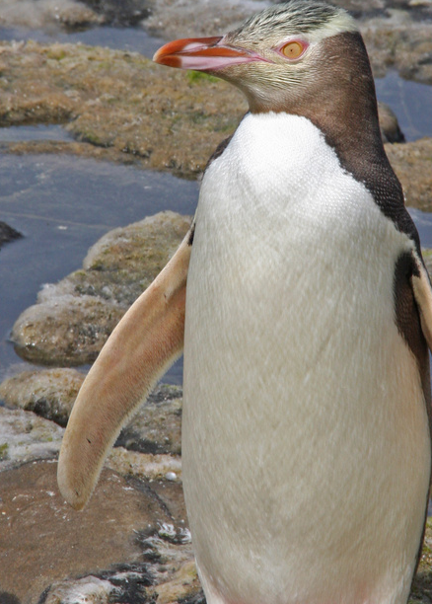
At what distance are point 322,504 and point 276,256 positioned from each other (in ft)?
2.33

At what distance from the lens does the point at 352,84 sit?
5543mm

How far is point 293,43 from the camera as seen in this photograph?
17.9ft

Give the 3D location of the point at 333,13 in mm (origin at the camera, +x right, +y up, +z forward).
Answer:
(297, 726, 5584)

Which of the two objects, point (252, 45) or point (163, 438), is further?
point (163, 438)

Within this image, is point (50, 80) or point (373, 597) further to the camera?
point (50, 80)

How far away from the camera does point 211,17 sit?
62.0 feet

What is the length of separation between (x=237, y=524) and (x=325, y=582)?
278 millimetres

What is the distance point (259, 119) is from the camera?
5.56 meters

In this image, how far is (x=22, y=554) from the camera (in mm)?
8081

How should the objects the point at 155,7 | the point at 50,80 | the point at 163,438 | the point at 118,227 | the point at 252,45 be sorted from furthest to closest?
the point at 155,7, the point at 50,80, the point at 118,227, the point at 163,438, the point at 252,45

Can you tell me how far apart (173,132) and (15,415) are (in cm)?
588

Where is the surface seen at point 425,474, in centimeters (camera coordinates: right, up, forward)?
(58, -48, 614)

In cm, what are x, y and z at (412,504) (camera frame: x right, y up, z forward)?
(53, -55, 604)

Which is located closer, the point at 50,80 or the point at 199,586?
the point at 199,586

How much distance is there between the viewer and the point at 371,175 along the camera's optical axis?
5514mm

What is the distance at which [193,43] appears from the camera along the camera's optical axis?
18.2ft

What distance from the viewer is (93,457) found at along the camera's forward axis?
6.74m

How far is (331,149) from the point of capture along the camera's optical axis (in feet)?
17.8

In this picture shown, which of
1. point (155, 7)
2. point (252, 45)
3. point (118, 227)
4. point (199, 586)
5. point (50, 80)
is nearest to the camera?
point (252, 45)

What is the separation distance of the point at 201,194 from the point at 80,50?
461 inches

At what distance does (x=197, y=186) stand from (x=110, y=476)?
19.2 ft

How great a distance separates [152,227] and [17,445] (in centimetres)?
362
